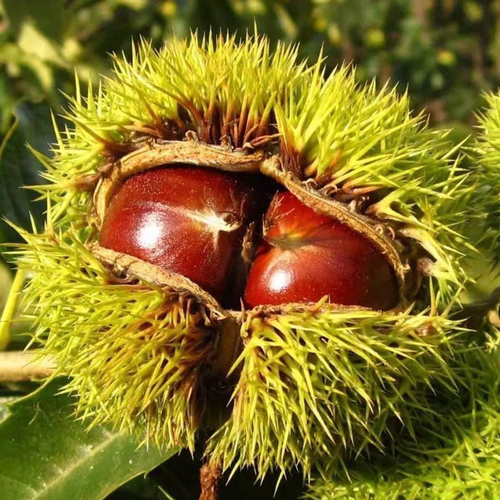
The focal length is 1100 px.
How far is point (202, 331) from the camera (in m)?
0.203
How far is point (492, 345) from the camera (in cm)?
22.4
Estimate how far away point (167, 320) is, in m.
0.199
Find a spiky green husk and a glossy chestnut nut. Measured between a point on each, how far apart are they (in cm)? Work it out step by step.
Spiky green husk: pixel (282, 351), depth ~ 19.5 cm
Glossy chestnut nut: pixel (182, 221), depth ~ 20.6 cm
Difference in the image plane ~ 3.0 cm
Depth difference = 20.6 - 19.5 = 1.1 cm
Distance = sqrt(difference in the image plane**2 + depth difference**2) = sqrt(3.0**2 + 1.1**2) = 3.2 cm
